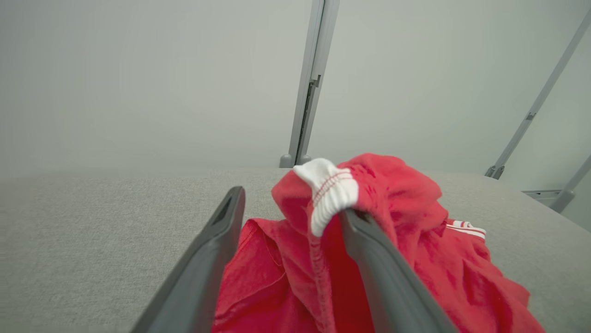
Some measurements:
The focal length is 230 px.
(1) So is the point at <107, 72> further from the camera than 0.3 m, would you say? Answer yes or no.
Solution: yes
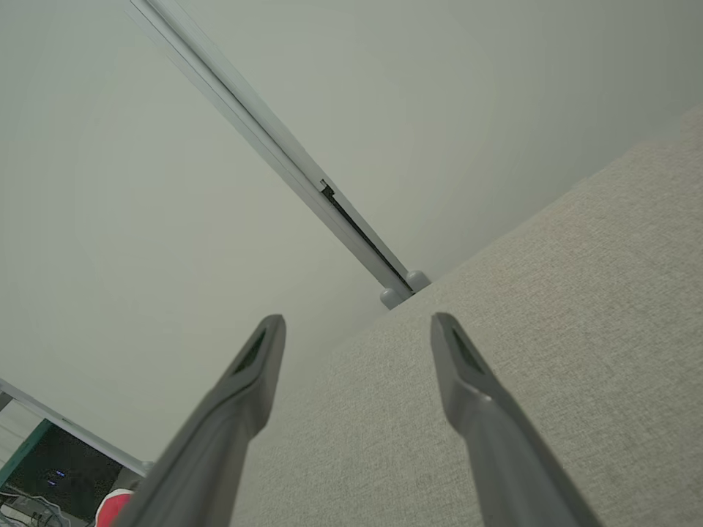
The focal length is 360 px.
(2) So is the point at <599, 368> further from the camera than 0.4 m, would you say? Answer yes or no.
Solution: no
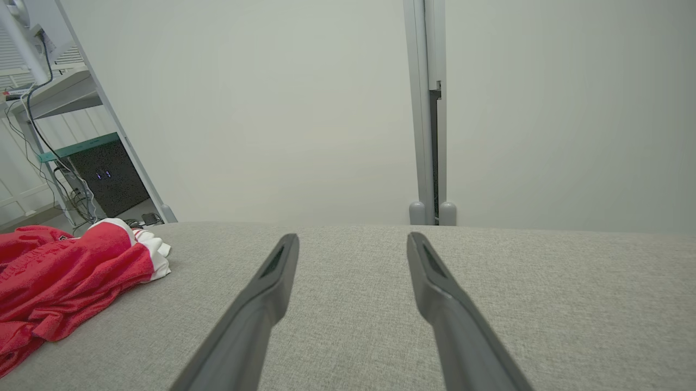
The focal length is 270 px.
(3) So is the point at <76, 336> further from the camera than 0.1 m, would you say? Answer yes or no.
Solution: yes
